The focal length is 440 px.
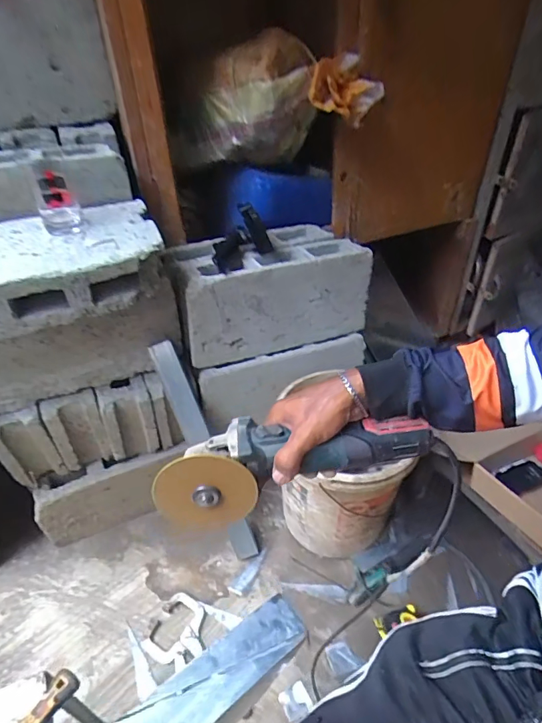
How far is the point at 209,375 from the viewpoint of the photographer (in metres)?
0.906

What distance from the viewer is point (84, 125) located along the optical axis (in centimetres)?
84.4

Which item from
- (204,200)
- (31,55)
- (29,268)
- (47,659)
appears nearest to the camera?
(29,268)

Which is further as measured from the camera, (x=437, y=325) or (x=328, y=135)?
(x=437, y=325)

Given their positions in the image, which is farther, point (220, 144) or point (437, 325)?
point (437, 325)

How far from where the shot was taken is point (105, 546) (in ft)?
3.347

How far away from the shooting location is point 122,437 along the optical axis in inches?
35.81

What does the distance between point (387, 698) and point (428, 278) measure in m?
1.260

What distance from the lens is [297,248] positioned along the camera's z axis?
92.8 cm

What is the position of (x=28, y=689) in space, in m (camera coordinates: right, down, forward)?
(-0.313, 0.425, 0.560)

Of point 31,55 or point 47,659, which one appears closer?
point 31,55

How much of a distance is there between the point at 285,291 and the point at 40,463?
0.619 meters

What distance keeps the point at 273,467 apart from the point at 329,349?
1.872ft

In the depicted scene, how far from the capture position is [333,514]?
2.799 feet

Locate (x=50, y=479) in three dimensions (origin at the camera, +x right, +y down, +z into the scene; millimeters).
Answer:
(-475, 255, 943)

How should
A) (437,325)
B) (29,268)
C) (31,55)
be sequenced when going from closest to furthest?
(29,268) → (31,55) → (437,325)

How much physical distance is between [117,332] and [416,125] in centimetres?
86.6

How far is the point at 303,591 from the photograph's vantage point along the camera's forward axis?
938mm

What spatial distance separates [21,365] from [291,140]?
706mm

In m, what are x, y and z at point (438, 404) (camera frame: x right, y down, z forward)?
(0.174, 0.045, 0.450)

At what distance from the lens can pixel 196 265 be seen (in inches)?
33.94

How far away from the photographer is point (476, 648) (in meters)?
0.381

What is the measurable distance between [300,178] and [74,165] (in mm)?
540
